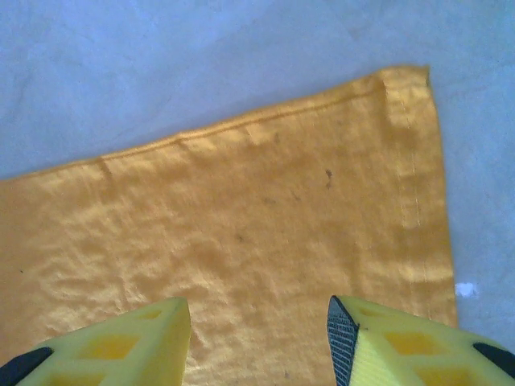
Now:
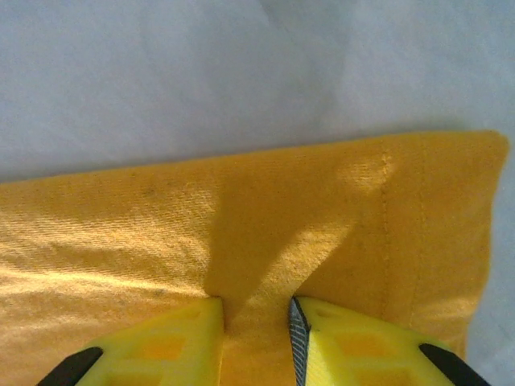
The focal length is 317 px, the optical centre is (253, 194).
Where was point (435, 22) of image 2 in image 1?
[428, 36]
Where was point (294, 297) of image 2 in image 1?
on the gripper
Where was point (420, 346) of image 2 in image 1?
on the gripper
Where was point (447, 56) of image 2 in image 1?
[436, 49]
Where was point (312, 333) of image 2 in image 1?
on the gripper
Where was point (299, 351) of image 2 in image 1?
on the gripper
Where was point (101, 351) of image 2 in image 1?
on the gripper
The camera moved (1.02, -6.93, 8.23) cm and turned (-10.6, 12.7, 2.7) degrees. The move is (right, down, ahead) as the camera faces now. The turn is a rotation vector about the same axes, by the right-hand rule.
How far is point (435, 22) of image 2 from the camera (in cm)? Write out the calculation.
Same point in image 1: (428, 36)
Lens distortion: small
Corrected for the turn = (428, 36) rotated by (10.6, -12.7, -2.7) degrees = (350, -33)
Disparity in x = 350 - 435 = -85 px
Pixels from centre = 350 - 253 = 97 px
Depth = (focal length * move right - pixels from centre * move ahead) / disparity = (317 * 1.02 - 97 * 8.23) / (-85) = (323.34 - 798.31) / (-85) = -474.97 / (-85) = 5.6 cm
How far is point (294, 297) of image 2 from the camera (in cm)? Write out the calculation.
Same point in image 1: it moves with the camera, so can't triangulate
Depth by eye ≈ 8.8 cm
